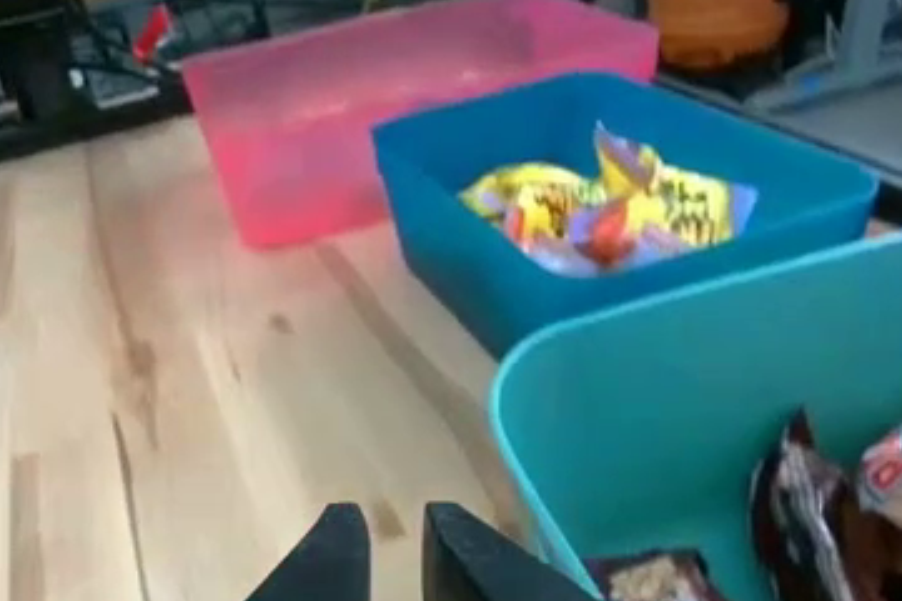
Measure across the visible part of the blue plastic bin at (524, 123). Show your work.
Physical size: about 14.9 cm
Opposite edges: (405, 250), (772, 132)
Size in the image = sqrt((772 - 405)^2 + (250 - 132)^2) = 386 px
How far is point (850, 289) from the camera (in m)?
0.219
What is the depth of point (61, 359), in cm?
34.5
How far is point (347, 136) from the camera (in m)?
0.424
